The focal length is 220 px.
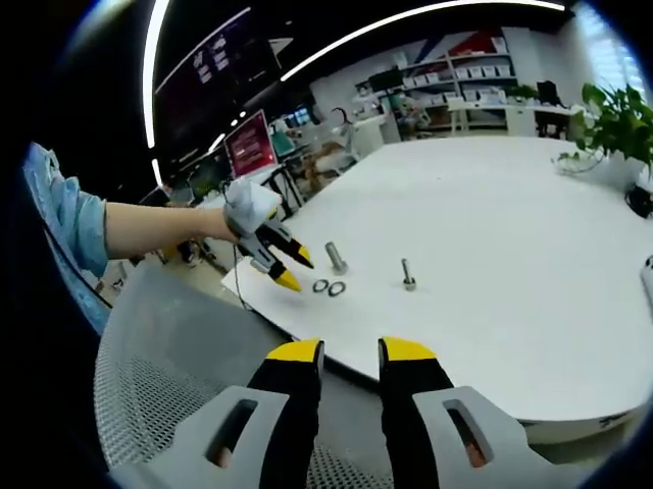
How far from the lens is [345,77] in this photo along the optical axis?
13.493 feet

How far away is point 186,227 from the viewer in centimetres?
29.5

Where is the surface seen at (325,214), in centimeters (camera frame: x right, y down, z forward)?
(-4.9, -9.7, 69.3)

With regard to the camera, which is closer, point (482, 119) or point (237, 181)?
point (237, 181)

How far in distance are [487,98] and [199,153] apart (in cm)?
591.5

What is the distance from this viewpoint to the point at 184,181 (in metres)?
4.13

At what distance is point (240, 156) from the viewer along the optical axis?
0.88m

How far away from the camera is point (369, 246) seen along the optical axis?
47.2 cm

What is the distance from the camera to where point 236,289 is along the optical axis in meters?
0.54

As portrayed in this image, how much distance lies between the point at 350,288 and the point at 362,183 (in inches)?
20.60

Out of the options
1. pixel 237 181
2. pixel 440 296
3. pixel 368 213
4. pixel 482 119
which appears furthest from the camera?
pixel 482 119

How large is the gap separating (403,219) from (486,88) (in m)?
5.17

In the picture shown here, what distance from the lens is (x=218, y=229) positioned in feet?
1.03

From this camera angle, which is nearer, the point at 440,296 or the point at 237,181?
the point at 237,181

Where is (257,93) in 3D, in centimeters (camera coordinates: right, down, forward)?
(-197.7, -357.9, 390.8)

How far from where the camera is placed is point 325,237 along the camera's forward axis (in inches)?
22.56

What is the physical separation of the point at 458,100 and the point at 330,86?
11.466ft

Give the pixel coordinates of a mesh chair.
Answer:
[153,377]
